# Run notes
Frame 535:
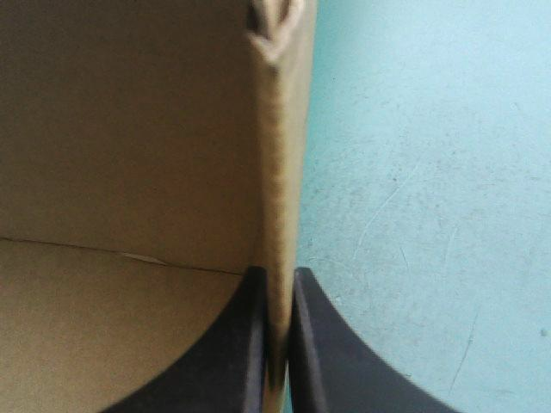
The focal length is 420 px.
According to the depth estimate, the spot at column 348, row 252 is 10.0 inches from the camera.
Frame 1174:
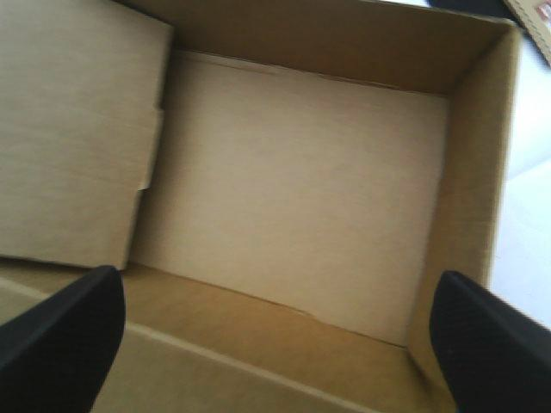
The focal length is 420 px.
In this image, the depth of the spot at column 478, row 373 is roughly 3.9 inches.
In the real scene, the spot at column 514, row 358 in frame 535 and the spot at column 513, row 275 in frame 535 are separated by 1.8 inches, point to point.
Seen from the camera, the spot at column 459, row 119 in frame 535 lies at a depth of 12.2 inches.
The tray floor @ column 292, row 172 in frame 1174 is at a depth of 12.6 inches.
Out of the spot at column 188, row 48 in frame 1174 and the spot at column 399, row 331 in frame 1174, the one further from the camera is the spot at column 188, row 48 in frame 1174.
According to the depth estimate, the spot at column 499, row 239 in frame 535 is 9.9 inches from the camera.
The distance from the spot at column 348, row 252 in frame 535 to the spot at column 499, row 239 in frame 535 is 3.5 inches.
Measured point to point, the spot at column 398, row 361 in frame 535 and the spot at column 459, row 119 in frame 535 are 7.1 inches apart.
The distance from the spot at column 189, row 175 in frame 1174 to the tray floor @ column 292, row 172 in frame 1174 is 3.2 inches.
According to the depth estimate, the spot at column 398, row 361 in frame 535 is 8.5 inches from the camera.
